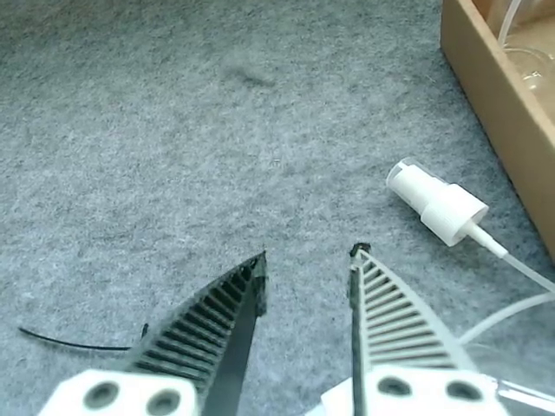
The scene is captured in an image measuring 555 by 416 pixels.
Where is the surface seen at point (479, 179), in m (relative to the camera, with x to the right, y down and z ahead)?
(0.095, -0.013, 0.185)

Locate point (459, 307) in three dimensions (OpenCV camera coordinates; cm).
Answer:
(7.5, 4.1, 16.2)

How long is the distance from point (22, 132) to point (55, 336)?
0.513 feet

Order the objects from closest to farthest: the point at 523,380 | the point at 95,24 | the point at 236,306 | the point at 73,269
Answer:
the point at 236,306, the point at 523,380, the point at 73,269, the point at 95,24

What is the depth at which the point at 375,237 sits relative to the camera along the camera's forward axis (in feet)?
0.60

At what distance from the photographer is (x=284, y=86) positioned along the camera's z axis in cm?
24.0

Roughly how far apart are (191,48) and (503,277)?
0.779 ft

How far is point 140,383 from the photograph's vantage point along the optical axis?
7.6 centimetres

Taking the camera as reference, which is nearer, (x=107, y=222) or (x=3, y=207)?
(x=107, y=222)

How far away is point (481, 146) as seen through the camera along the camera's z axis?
192mm

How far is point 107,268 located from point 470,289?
6.94 inches

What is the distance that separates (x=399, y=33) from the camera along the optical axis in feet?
0.78

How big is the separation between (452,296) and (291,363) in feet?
0.24

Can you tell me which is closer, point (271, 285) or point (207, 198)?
point (271, 285)

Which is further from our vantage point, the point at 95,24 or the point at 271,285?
the point at 95,24

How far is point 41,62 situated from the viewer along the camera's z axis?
12.11 inches

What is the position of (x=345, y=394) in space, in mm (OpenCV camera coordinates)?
(24, 67, 141)

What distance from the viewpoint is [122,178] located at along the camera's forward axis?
0.23 meters

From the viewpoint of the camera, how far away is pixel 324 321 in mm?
171

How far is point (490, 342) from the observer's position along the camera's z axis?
0.15 metres

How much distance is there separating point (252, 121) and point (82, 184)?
0.11m

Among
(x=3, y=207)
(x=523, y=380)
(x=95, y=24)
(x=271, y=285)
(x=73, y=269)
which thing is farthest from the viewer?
(x=95, y=24)

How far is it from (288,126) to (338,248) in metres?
0.08
